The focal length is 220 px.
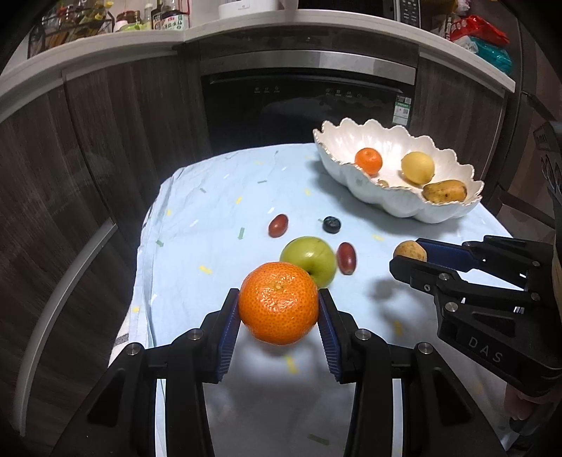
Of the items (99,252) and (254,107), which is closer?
(99,252)

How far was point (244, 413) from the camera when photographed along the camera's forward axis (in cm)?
11.2

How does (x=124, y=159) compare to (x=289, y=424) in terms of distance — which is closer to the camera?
(x=289, y=424)

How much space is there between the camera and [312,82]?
43.7 cm

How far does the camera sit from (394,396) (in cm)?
11.3

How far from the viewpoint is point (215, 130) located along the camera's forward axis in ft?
1.94

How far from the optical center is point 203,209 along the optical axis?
0.881 feet

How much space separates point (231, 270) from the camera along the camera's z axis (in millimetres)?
203

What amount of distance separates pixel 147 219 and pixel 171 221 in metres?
0.05

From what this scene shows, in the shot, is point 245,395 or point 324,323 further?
point 245,395

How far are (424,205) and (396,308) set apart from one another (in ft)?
0.37

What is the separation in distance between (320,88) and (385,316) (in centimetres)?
53.2

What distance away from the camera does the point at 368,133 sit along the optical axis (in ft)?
1.20

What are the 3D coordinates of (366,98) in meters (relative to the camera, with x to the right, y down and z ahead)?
(0.223, -0.358, 0.431)

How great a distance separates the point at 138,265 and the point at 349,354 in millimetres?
227

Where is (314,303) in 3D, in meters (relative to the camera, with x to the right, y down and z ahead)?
(0.018, 0.032, 0.103)

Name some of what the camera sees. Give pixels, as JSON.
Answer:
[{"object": "bottles", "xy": [164, 21]}]

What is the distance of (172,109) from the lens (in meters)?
0.46
